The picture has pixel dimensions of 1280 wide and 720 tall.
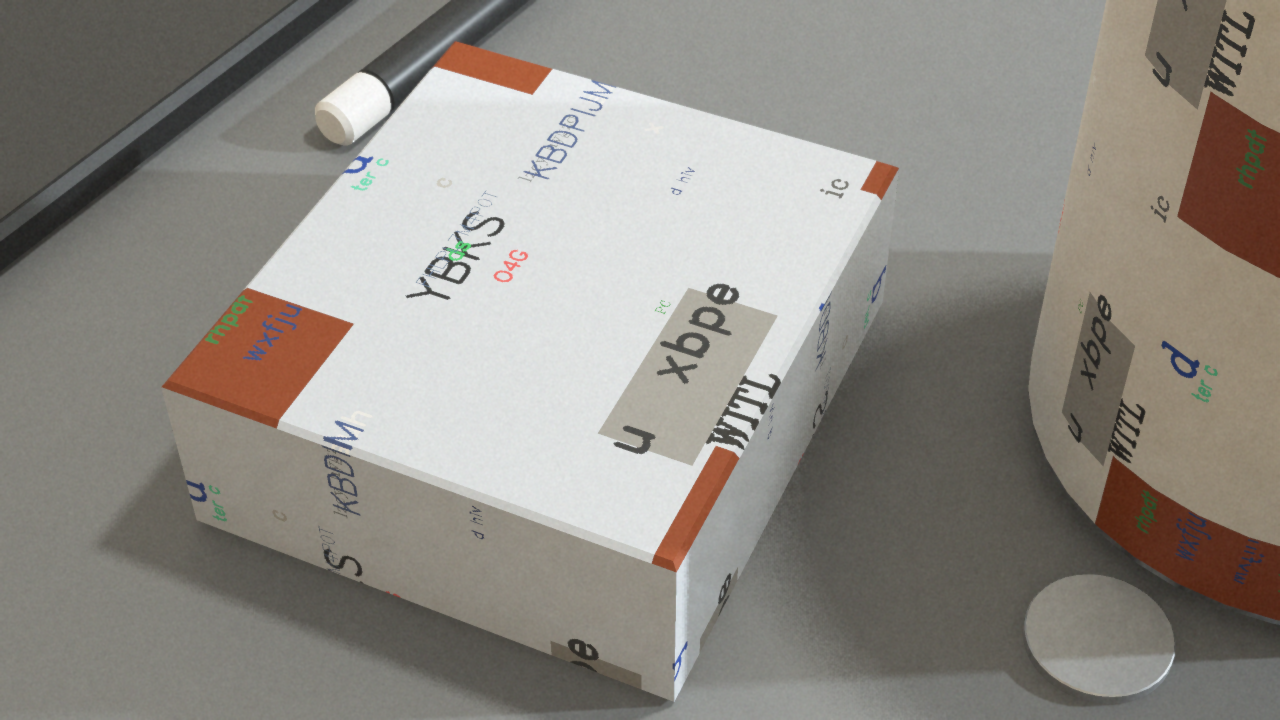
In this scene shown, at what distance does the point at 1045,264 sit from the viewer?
299mm

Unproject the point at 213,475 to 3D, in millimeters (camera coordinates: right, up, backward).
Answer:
(-56, -15, -253)

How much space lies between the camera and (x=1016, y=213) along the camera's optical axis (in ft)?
1.006

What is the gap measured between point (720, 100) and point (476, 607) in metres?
0.114

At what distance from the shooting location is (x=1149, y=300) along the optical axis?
22.8cm

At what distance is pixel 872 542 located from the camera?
0.261m

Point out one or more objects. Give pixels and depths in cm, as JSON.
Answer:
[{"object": "box", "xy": [542, 360], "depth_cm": 24.6}]

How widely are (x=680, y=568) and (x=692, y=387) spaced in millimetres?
27

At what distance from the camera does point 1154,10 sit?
210 millimetres

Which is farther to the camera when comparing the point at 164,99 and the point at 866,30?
the point at 866,30

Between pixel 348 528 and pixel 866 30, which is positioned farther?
pixel 866 30

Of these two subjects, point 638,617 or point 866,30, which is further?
point 866,30

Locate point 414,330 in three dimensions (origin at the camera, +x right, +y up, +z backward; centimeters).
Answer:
(-2.9, 0.4, -25.0)

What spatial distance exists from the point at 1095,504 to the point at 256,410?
10.9 cm

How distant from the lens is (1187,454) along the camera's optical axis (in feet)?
0.773

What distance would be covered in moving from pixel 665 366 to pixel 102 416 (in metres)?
0.087

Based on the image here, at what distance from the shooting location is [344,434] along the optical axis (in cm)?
23.7

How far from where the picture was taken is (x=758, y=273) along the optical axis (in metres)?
0.257
